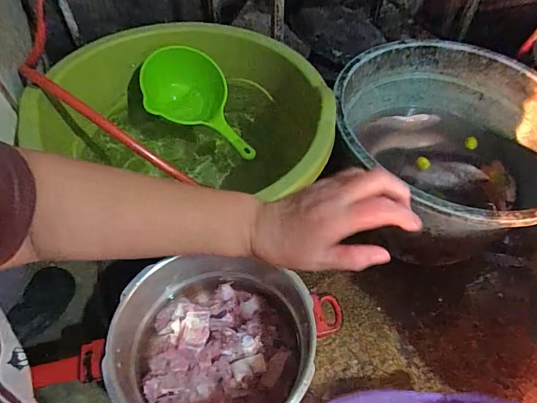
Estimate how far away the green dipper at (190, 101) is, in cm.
77.0
